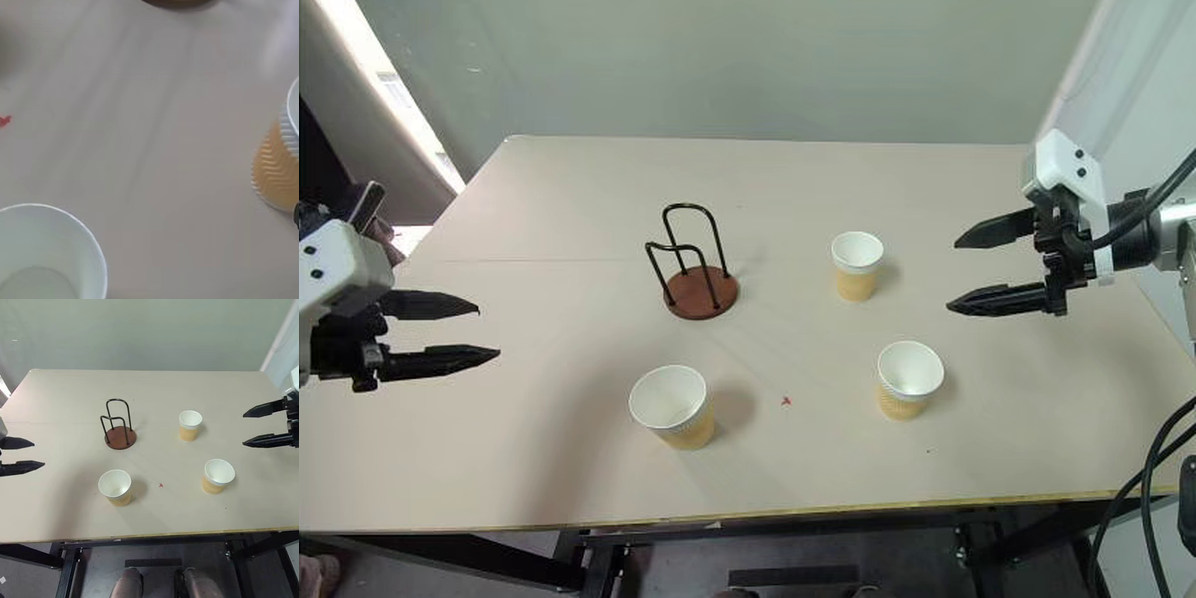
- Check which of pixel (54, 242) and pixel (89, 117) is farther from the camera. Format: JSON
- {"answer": "pixel (89, 117)"}
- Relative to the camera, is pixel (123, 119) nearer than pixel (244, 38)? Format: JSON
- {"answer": true}
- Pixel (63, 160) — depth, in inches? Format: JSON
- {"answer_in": 12.7}
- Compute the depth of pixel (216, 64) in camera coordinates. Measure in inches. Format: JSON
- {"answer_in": 15.5}
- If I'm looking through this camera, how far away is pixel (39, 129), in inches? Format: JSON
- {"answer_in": 13.0}
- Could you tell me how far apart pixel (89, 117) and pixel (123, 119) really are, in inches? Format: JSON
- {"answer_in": 1.0}
